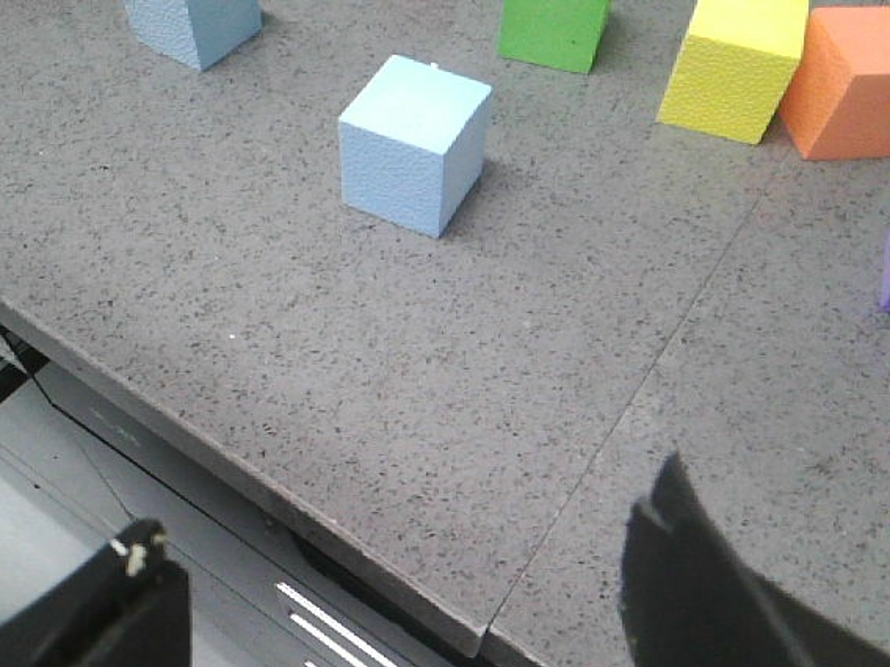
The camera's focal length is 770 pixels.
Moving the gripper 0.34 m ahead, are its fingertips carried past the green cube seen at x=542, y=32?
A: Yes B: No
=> B
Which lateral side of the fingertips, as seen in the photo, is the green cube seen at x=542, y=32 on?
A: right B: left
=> A
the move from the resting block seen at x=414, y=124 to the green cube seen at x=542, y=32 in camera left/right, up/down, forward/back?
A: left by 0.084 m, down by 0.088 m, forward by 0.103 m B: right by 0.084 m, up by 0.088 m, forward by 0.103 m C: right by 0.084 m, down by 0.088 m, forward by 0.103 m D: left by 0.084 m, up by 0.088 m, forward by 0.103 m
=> B
